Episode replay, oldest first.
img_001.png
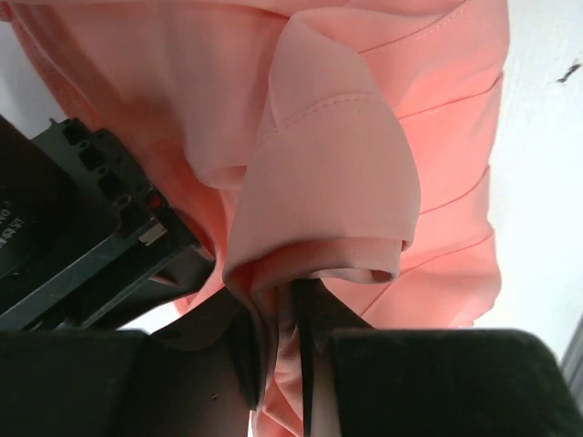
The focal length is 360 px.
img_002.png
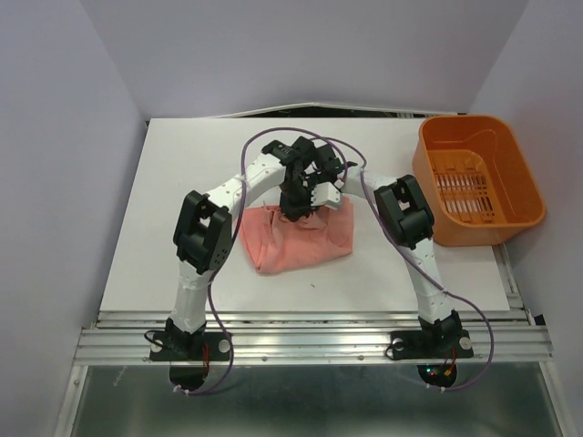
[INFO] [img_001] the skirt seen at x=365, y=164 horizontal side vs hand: right
